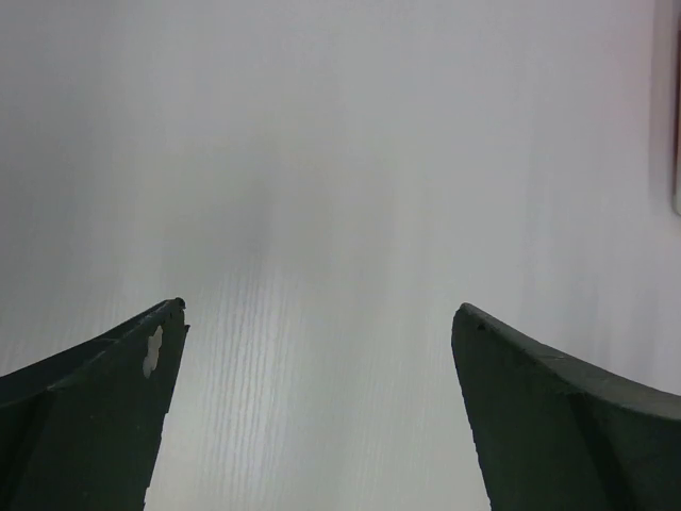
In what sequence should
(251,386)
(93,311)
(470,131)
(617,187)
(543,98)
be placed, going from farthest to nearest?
(617,187) → (543,98) → (470,131) → (251,386) → (93,311)

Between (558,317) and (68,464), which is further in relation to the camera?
(558,317)

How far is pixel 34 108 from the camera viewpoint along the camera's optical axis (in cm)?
22.1

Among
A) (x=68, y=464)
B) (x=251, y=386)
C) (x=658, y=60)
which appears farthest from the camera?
(x=658, y=60)

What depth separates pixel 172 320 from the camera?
13.8 cm

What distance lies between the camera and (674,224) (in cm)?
60.4

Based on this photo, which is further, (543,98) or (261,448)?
(543,98)

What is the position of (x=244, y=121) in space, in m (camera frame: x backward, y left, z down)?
(-0.284, 0.060, -0.083)

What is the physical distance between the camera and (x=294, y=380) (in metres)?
0.30

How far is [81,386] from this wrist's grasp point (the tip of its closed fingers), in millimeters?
77

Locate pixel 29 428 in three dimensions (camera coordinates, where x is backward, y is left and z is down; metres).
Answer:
(-0.068, 0.049, 0.027)

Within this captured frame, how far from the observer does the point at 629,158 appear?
1.789 ft

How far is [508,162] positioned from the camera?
0.42 meters

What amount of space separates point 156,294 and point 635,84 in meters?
0.59

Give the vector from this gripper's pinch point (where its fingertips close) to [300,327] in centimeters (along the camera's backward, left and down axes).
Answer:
(-15.3, 1.8, 2.8)

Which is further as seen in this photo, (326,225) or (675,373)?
(675,373)

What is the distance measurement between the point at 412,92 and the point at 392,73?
2.2 centimetres

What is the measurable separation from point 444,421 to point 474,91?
27.7cm

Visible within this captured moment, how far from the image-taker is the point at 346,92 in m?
0.33

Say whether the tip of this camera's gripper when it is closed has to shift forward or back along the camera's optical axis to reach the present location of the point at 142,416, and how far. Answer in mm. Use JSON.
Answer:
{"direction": "back", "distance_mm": 36}

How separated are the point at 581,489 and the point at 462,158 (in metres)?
0.34

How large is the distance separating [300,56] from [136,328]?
247 millimetres

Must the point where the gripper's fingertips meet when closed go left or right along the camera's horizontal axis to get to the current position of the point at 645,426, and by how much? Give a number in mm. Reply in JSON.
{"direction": "right", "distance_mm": 49}

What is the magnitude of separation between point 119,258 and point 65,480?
182 millimetres

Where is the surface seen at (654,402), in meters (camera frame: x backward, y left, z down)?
(-0.074, -0.049, 0.023)

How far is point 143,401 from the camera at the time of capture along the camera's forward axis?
0.373 feet

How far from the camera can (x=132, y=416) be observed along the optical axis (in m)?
0.11
